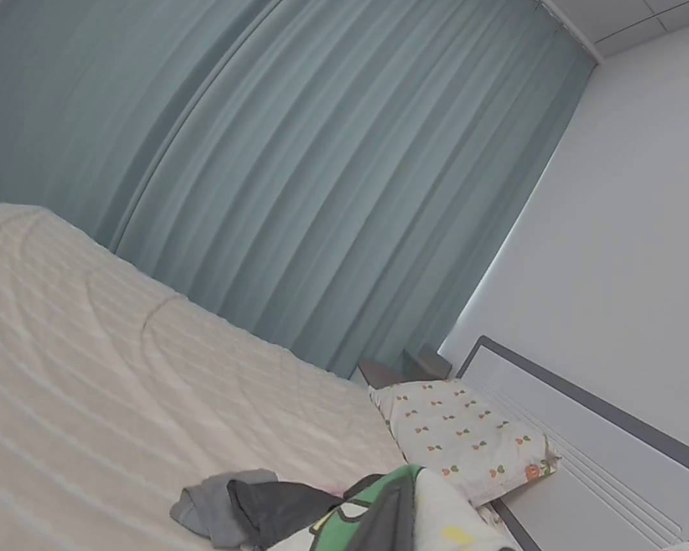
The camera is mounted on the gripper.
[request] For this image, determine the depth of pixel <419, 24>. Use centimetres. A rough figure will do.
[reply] Approx. 154 centimetres.
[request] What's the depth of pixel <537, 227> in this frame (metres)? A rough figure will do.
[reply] Approx. 1.50 metres.
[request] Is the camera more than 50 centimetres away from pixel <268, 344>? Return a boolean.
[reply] True
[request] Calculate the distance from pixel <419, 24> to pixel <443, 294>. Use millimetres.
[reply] Approx. 1484 millimetres.
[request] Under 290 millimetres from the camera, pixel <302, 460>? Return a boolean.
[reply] False
